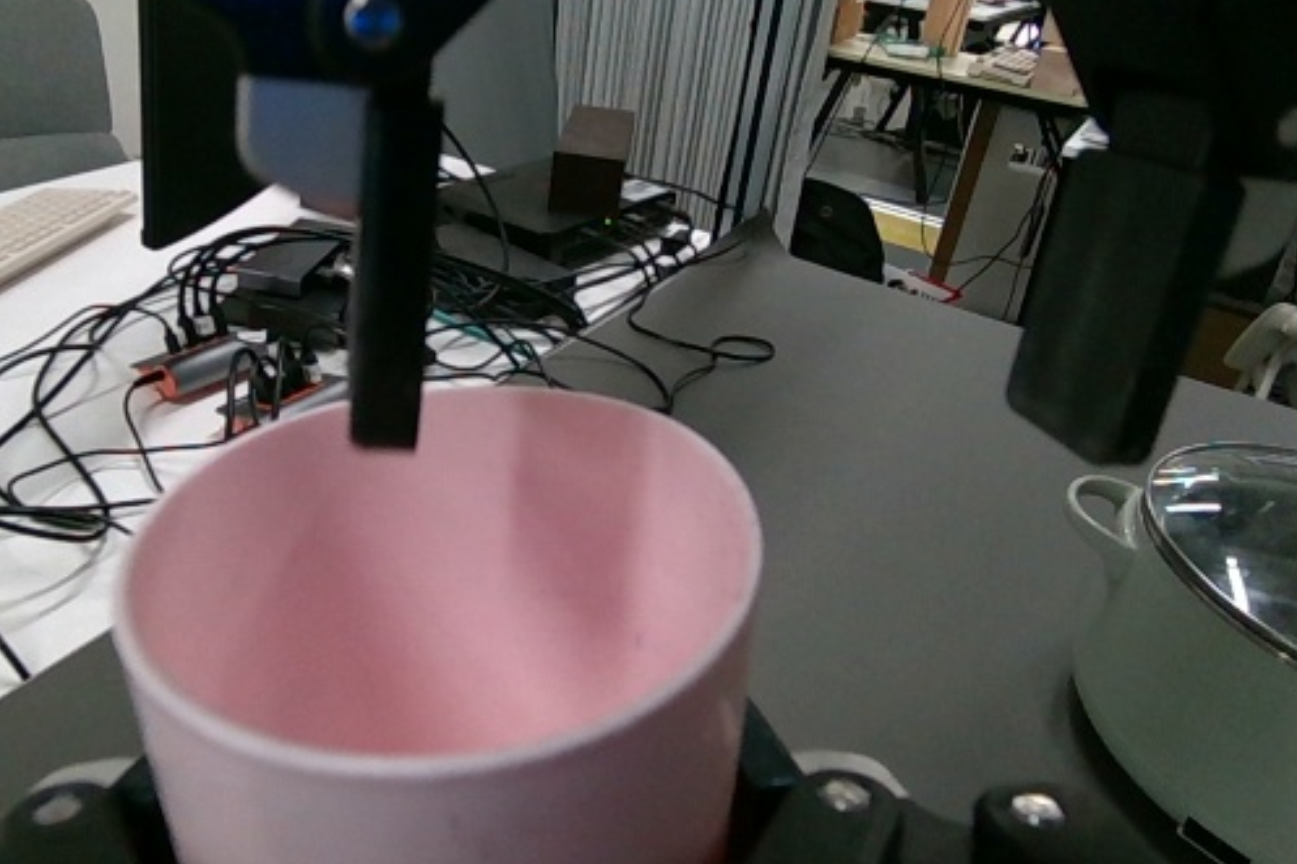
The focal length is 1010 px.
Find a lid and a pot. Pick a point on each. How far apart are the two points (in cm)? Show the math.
Lid: pixel (1266, 528), depth ≈ 52.5 cm
Pot: pixel (1227, 659), depth ≈ 47.5 cm
Offset in the image plane ≈ 7.6 cm
Depth offset = 52.5 - 47.5 = 5.0 cm
Distance = √(offset in the image plane² + depth offset²) = √(7.6² + 5.0²) = 9.1 cm
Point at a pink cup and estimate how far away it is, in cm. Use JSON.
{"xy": [439, 677], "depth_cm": 14.7}
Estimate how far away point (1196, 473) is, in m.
0.565
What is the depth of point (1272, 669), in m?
0.459
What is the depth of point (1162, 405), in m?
0.142
